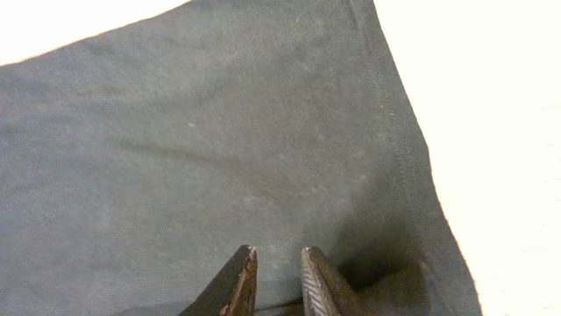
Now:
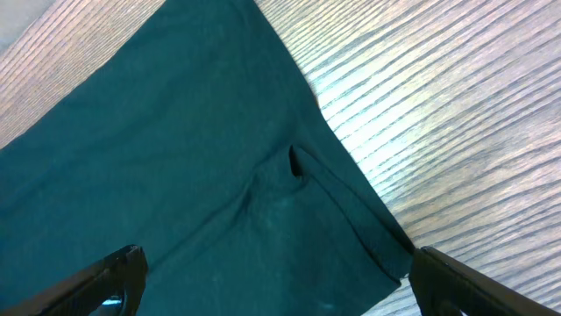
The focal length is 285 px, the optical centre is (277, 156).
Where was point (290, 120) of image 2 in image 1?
[382, 175]
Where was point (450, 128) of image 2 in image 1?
out of view
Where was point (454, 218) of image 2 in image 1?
out of view
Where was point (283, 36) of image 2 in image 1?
[404, 62]
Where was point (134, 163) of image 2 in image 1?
[144, 151]
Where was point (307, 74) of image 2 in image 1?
[423, 122]
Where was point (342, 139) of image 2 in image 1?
[450, 228]
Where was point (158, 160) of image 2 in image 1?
[178, 158]
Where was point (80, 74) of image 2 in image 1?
[118, 16]
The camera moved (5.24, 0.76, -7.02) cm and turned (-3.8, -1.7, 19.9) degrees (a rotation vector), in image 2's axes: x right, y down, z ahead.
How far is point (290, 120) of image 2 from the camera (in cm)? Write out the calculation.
Same point in image 1: (382, 175)
Lens distortion: small
With the camera's turn undone = (382, 175) rotated by (3.8, 1.7, -19.9) degrees = (389, 118)
Disparity in x = 389 - 290 = 99 px
Pixels from centre = 389 - 277 = 112 px
Depth = (focal length · move right - pixels from centre · move ahead) / disparity = (285 · 5.24 - 112 · (-7.02)) / 99 = (1493.4 - (-786.24)) / 99 = 2279.64 / 99 = 23.0 cm
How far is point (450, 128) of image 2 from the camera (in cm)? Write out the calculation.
Same point in image 1: out of view, so can't triangulate
Estimated depth ≈ 19.6 cm
